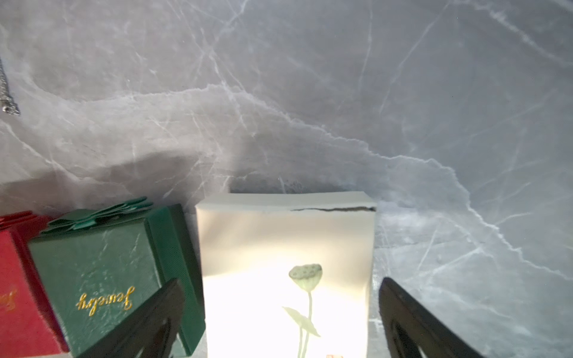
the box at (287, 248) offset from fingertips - Right: 3 millimetres, then up: 15 millimetres, then forward: 9 millimetres.
